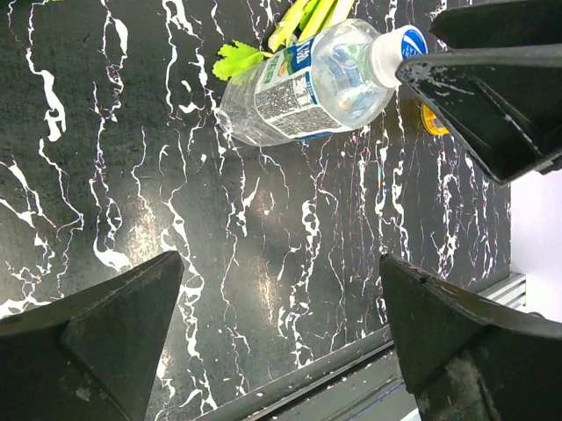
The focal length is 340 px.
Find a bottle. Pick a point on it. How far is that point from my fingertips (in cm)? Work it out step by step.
Where the fingertips would meet: at (277, 258), depth ≈ 14.9 cm
Bottle: at (328, 83), depth ≈ 21.2 cm
Ahead = object depth - fingertip depth = 21.2 - 14.9 = 6.3 cm
Right of the fingertips ≈ 3.1 cm
Down from the fingertips ≈ -10.0 cm
Straight-line distance = √(ahead² + right² + down²) = √(6.3² + 3.1² + (-10.0)²) = 12.2 cm
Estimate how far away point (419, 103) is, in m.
0.530
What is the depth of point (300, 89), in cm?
22.5
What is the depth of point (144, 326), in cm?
11.0
